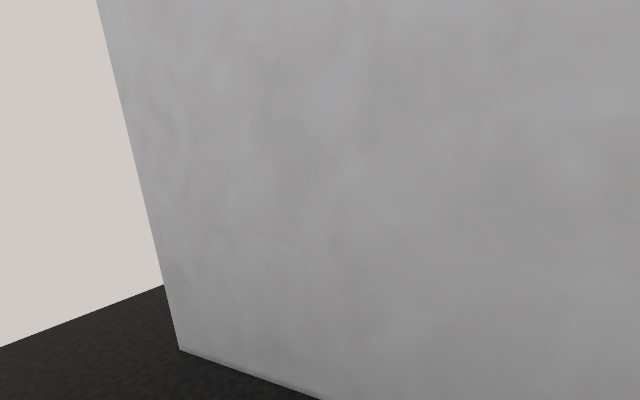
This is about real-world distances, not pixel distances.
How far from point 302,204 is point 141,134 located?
4.159ft

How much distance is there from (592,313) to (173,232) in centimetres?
204.9

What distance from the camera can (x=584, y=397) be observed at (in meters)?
1.165

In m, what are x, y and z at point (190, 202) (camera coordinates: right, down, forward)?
(-0.679, 0.013, 2.280)

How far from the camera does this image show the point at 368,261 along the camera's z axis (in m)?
1.562

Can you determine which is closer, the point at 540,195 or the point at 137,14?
the point at 540,195

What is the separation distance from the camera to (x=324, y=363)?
6.047 ft

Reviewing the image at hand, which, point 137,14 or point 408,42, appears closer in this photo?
point 408,42

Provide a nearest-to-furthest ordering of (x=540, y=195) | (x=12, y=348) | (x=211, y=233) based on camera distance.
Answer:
(x=540, y=195), (x=211, y=233), (x=12, y=348)

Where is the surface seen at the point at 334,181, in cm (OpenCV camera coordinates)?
(5.3, -6.8, 158.7)

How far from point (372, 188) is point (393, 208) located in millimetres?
101

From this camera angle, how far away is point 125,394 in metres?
2.296

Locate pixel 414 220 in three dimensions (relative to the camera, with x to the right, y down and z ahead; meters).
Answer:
(0.304, 0.066, 1.398)

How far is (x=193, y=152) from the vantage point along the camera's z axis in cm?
216.0

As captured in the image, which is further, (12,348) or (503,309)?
(12,348)

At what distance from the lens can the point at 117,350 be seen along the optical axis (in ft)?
9.609

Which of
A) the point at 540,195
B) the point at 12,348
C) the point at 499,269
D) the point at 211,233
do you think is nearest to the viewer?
the point at 540,195

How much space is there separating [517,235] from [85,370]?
2.683 metres

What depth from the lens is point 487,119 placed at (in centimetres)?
117.7

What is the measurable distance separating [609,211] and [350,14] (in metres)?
0.929

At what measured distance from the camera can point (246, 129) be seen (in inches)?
72.95

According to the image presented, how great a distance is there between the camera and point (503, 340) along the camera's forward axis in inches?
50.53

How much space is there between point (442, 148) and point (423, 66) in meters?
0.245
